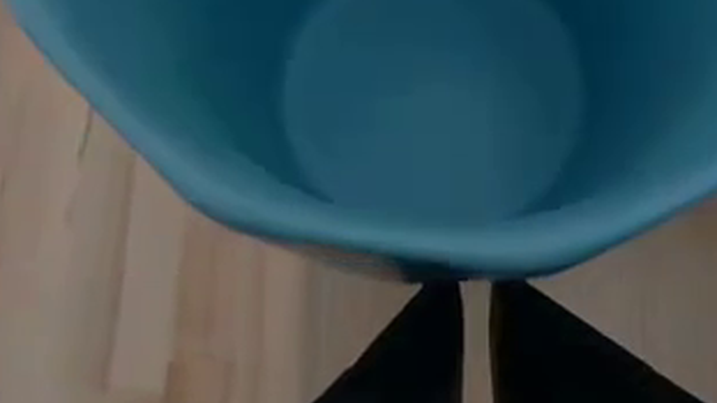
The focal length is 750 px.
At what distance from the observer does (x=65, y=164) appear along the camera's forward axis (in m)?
0.316

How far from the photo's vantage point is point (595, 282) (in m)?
0.290

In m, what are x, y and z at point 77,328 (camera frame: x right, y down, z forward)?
(-0.110, 0.050, 0.303)

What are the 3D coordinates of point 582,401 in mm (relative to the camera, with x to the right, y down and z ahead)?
(21, 19, 68)

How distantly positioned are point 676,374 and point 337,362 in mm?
132

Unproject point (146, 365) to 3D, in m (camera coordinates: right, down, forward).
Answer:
(-0.081, 0.063, 0.297)

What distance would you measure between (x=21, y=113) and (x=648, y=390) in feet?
1.009

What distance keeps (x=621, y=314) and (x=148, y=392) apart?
0.186 m

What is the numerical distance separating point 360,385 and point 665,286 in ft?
0.812

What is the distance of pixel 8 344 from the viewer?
11.98 inches

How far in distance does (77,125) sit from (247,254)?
0.091 meters

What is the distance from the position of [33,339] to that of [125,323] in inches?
1.44

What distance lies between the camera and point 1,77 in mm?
325

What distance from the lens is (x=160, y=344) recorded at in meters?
0.299

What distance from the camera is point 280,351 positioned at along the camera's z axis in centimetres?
29.4

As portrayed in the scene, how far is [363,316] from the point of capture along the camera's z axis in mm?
294

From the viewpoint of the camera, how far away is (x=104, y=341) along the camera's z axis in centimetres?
30.1

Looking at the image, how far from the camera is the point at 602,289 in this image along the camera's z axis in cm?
29.0
